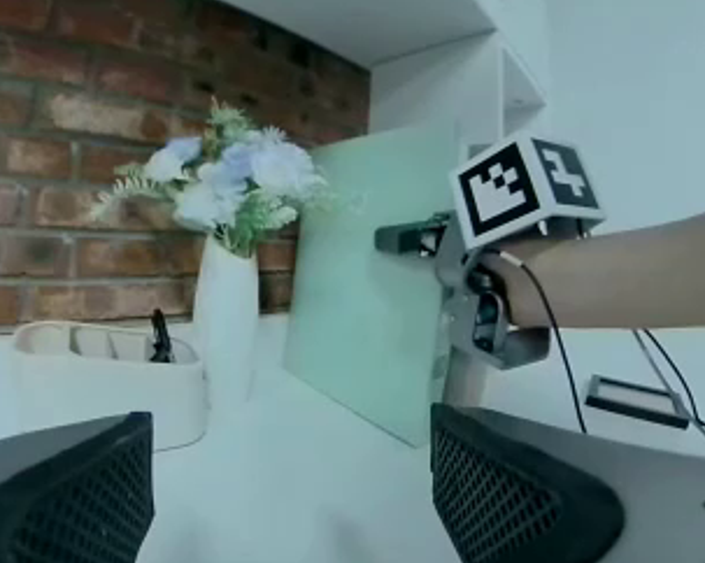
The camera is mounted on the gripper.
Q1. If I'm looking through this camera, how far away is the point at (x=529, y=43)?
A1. 23.6 inches

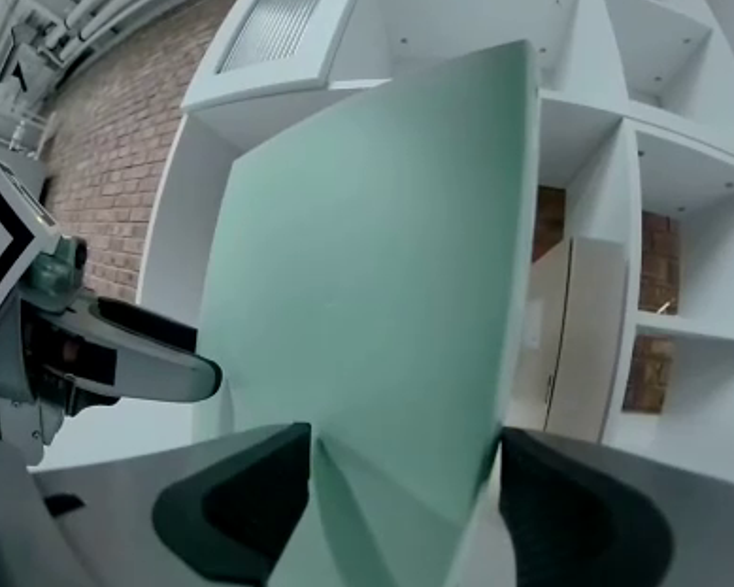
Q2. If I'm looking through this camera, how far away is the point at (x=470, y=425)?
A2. 2.7 inches

